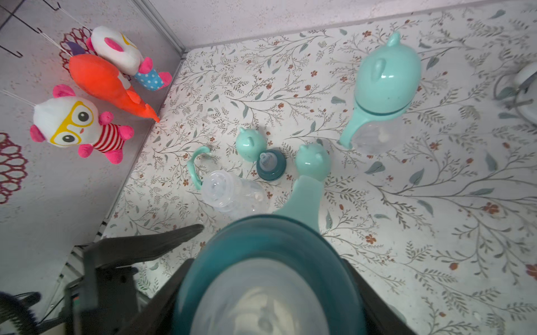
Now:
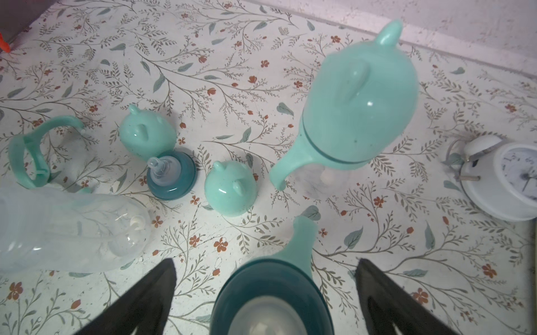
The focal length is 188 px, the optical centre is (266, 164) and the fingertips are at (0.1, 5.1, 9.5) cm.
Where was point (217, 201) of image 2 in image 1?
[306, 170]
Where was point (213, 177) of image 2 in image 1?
[300, 155]
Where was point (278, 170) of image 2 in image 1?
[344, 135]
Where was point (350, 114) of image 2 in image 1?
[381, 85]
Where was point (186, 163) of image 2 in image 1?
[279, 154]
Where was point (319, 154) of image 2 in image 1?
[371, 114]
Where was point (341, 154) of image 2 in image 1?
[383, 108]
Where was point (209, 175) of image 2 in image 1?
[296, 156]
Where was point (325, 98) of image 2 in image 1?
[364, 83]
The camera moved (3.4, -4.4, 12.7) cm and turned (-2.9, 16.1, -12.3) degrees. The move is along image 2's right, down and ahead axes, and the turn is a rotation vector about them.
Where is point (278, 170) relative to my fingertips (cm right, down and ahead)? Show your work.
Same point in image 1: (344, 135)
Lens distortion: small, but non-square pixels can throw off triangulation
Depth by eye ~ 17.2 cm
Right of the camera = (x - centre x) * depth / focal length = (278 - 266) * 17.2 / 188 = 1.1 cm
Down from the camera = (y - centre y) * depth / focal length = (170 - 164) * 17.2 / 188 = 0.5 cm
Offset = (right, down, depth) - fingertips = (1.1, 0.5, 17.2) - (0.1, 5.1, 9.5) = (1.0, -4.6, 7.7) cm
If I closed now, would that point be between the fingertips? no
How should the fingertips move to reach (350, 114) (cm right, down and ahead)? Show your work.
Same point in image 1: (381, 85)
Lens distortion: small
Corrected for the turn = (381, 85) rotated by (2.9, -16.1, 12.3) degrees = (332, 103)
Shift in x = 332 - 350 = -18 px
Pixels from centre = 332 - 266 = 66 px
Depth = (focal length * move right - pixels from centre * move ahead) / shift = (188 * 3.4 - 66 * 12.7) / (-18) = (639.2 - 838.2) / (-18) = -199 / (-18) = 11.1 cm
Right of the camera ~ 5.0 cm
Down from the camera ~ -2.8 cm
Offset = (right, down, depth) - fingertips = (5.0, -2.8, 11.1) - (0.1, 5.1, 9.5) = (4.9, -7.9, 1.6) cm
If I closed now, would that point be between the fingertips? no
